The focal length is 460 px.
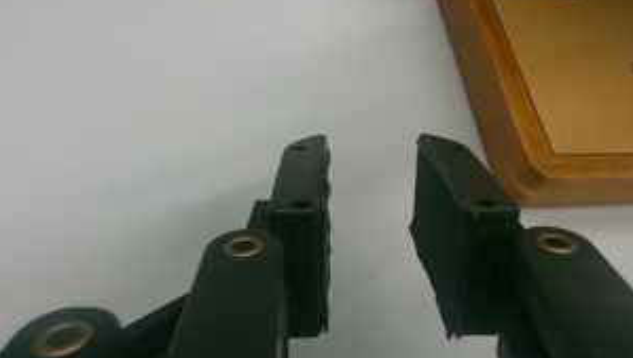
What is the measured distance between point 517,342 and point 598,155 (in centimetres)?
9.6

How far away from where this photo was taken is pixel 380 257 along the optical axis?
0.441 ft

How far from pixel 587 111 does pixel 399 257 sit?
0.270ft

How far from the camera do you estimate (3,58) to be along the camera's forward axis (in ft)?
0.513

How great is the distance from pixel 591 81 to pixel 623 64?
0.019 meters

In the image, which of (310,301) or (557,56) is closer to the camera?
(310,301)

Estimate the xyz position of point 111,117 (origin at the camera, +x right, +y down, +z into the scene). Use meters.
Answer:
(-0.065, -0.019, 0.149)

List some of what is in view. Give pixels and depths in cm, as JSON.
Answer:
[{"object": "wooden board", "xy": [623, 79], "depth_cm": 16.0}]

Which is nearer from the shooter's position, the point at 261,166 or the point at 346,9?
the point at 261,166

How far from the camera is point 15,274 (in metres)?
0.121

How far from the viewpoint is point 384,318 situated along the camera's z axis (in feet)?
0.409

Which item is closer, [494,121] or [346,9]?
[494,121]

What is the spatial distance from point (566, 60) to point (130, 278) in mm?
160

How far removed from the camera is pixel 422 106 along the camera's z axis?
16.8cm

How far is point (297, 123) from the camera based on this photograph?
15.7 cm

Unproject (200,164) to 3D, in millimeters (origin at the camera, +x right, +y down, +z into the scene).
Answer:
(-36, -4, 144)

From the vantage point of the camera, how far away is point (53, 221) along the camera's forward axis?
0.424 ft

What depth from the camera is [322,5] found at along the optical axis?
0.191 meters
